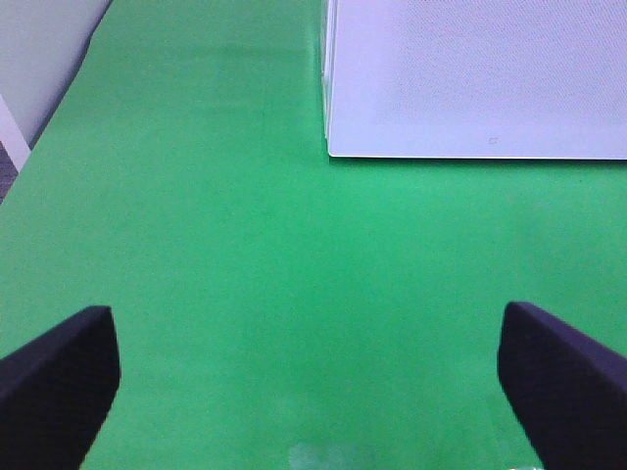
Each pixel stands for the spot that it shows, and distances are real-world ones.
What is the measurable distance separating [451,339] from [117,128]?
0.429 metres

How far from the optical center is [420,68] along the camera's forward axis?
43.6 cm

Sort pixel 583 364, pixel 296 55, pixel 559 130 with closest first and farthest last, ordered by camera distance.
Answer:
1. pixel 583 364
2. pixel 559 130
3. pixel 296 55

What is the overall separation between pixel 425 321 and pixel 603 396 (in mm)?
318

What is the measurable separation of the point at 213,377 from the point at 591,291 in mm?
317

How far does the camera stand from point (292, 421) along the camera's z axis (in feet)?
1.126

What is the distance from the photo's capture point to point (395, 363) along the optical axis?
370mm

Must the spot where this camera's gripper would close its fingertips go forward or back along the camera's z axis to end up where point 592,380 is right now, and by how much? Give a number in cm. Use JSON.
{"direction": "back", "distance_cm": 3.4}

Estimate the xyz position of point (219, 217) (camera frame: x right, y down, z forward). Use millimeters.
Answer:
(-89, 4, 471)

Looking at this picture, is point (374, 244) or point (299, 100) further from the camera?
point (299, 100)

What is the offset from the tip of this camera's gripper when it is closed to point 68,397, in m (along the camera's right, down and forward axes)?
(-0.048, 0.005, -0.023)

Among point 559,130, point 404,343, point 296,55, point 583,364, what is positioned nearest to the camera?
point 583,364

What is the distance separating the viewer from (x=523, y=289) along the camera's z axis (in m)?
0.411

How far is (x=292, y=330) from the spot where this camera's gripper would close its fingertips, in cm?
27.7

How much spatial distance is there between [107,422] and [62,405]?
28.9 centimetres

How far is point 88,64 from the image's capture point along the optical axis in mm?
658

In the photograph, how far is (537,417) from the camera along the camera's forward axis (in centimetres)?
10.6

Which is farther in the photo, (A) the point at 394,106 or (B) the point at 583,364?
(A) the point at 394,106

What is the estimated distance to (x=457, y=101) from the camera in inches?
18.18

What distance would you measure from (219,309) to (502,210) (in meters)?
0.282

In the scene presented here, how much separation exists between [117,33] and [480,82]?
1.740ft

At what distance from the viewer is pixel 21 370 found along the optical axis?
86mm

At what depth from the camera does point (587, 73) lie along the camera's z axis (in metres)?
0.443

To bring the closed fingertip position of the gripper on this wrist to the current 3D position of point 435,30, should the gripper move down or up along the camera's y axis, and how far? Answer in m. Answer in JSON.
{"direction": "up", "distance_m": 0.187}

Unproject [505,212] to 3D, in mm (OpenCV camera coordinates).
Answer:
(186, -1, 468)

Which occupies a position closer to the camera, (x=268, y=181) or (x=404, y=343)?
(x=404, y=343)

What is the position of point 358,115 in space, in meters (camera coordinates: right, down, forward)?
(0.045, -0.096, 0.469)
